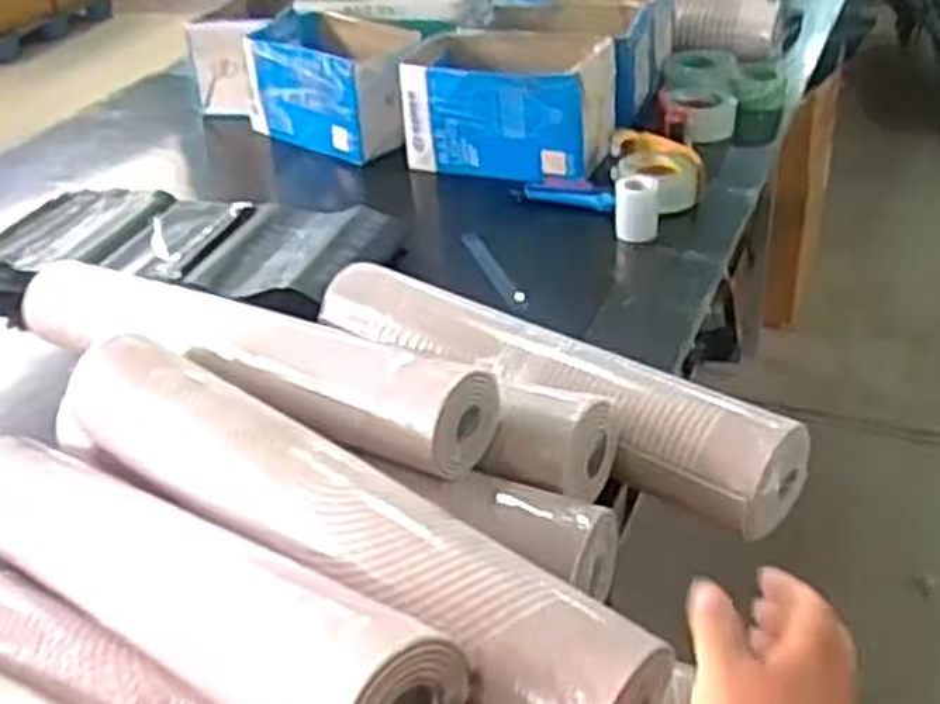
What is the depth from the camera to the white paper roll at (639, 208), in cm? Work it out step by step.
Edges: (637, 174), (636, 243)
Actual size across the view ≈ 8.7 cm
Size in the image = √((637 - 636)² + (243 - 174)²) = 69 px
Focal length ≈ 1010 px
Depth = focal length × actual size / size in the image = 1010 × 8.7 / 69 = 127.3 cm
